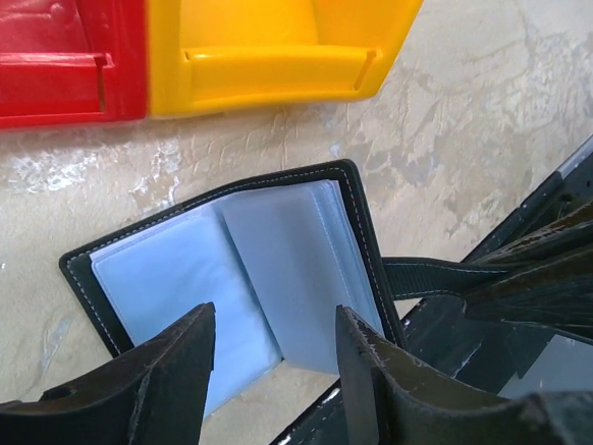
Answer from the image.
Euclidean distance, fingertips → the card holder at pixel (276,248)? Tell me briefly.
=> Around 0.040 m to the card holder at pixel (276,248).
Euclidean distance, fingertips → the yellow bin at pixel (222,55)? Tell me briefly.
=> Around 0.101 m to the yellow bin.
